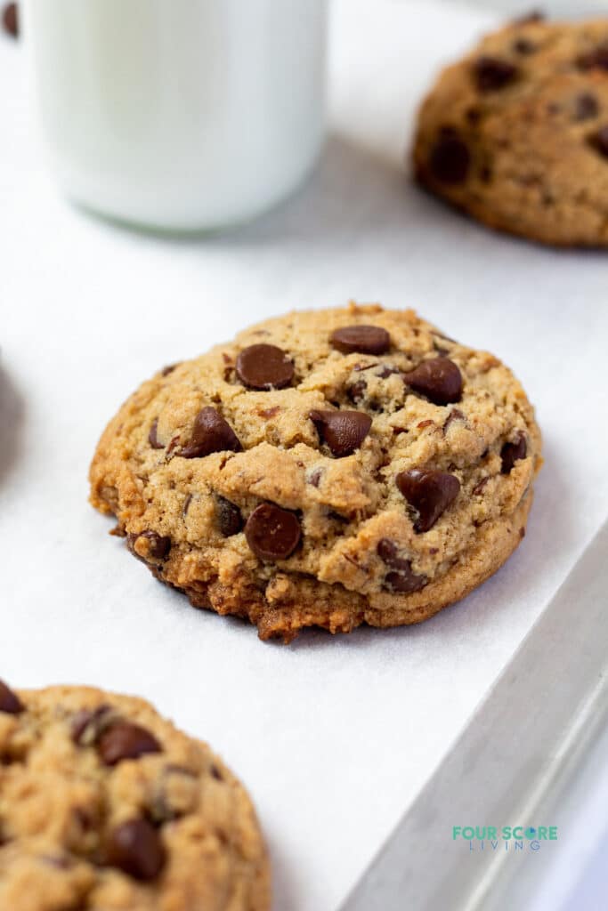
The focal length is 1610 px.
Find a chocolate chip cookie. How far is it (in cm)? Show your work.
Location: (324, 471)
Endpoints: (93, 490), (539, 454)
Span in the image = sqrt((539 - 93)^2 + (490 - 454)^2) = 447 px
Real span: about 8.1 cm
Distance from the camera = focal length * real span / span in the image = 1610 * 8.1 / 447 = 29.2 cm
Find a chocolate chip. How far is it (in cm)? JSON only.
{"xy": [125, 743], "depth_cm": 24.8}
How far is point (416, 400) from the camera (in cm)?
30.2
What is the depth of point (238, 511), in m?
0.287
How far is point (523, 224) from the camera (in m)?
0.382
